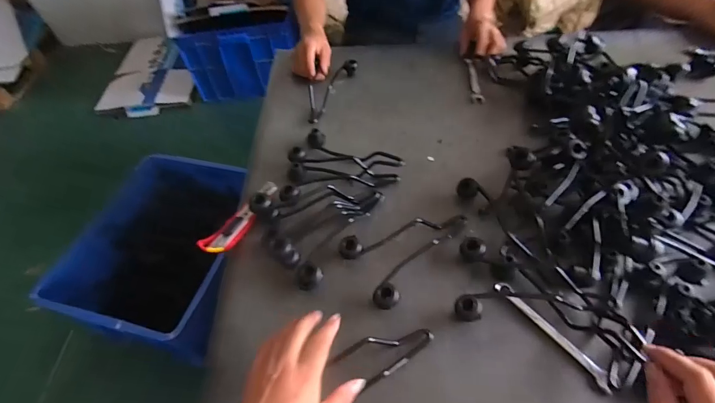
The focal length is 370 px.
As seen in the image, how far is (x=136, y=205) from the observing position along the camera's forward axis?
1190 mm

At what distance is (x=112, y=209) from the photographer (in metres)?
1.160

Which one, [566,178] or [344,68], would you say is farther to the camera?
[344,68]

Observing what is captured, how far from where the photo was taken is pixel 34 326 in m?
1.426

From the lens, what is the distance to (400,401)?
42.1cm

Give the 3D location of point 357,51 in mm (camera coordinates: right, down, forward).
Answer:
(1, -354, 879)

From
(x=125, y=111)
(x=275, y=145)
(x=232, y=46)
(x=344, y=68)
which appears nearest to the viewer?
(x=275, y=145)

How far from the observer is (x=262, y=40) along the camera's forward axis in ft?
5.625

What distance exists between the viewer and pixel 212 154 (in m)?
2.259

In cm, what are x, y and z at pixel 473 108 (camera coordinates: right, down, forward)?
(23.2, -18.5, 74.4)

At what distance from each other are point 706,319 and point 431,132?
46.9 centimetres

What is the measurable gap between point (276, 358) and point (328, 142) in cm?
40.8

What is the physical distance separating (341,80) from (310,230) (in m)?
0.403

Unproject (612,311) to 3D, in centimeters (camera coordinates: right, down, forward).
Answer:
(32.5, 14.0, 47.4)

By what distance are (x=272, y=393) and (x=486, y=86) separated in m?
0.686

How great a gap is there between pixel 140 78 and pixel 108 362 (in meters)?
1.504

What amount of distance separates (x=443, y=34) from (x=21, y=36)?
2.415m

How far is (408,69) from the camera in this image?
0.835m

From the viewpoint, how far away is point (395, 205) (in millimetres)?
612

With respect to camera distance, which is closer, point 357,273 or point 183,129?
point 357,273

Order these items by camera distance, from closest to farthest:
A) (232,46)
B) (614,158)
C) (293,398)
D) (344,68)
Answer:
(293,398), (614,158), (344,68), (232,46)

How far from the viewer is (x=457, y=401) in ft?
1.396

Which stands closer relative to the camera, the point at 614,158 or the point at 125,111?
the point at 614,158
